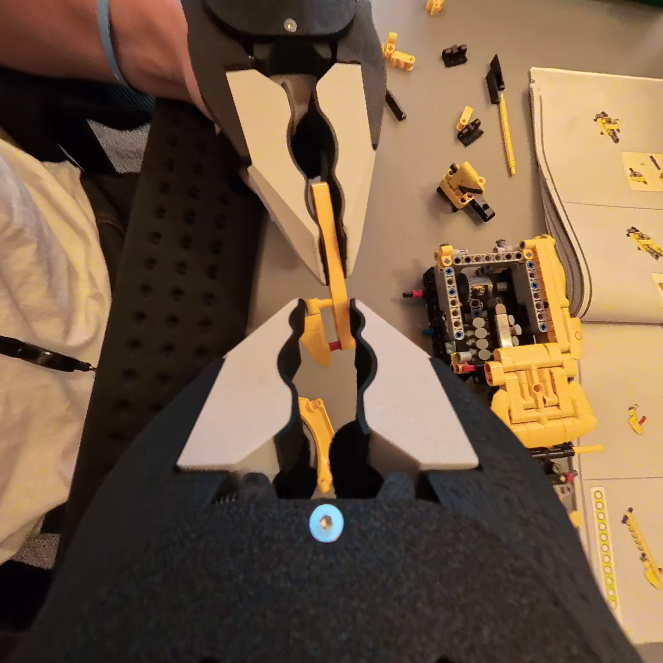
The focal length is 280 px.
1. Hey, which is nearer the camera, the black perforated mat seen at (172, 251) or the open instruction booklet seen at (609, 215)?
1) the black perforated mat
2) the open instruction booklet
1) the black perforated mat
2. Hey, which is nearer the camera, the small yellow curved panel seen at (315, 337) or the point at (491, 335)?
1) the point at (491, 335)
2) the small yellow curved panel seen at (315, 337)
2) the small yellow curved panel seen at (315, 337)
3. Hey, which is nearer the camera, the point at (253, 518) or the point at (194, 59)?
1) the point at (194, 59)
2) the point at (253, 518)
2) the point at (253, 518)
4. Hey, which is nearer the camera, the beam seen at (328, 229) or the point at (340, 379)?
1) the beam seen at (328, 229)
2) the point at (340, 379)
1) the beam seen at (328, 229)
5. Hey, which is nearer the camera, the point at (641, 69) or the point at (181, 463)?
1) the point at (181, 463)
2) the point at (641, 69)
1) the point at (181, 463)
6. How far off is the point at (552, 5) from whoever took this picture?
1) 66.1 cm
2) 30.3 cm
2) 30.3 cm
7. Please compute the straight-line distance between the black perforated mat seen at (172, 251) and the beam seen at (328, 229).
1) 6.6 cm
2) 68.2 cm
3) 14.4 cm
4) 31.3 cm
3) 14.4 cm
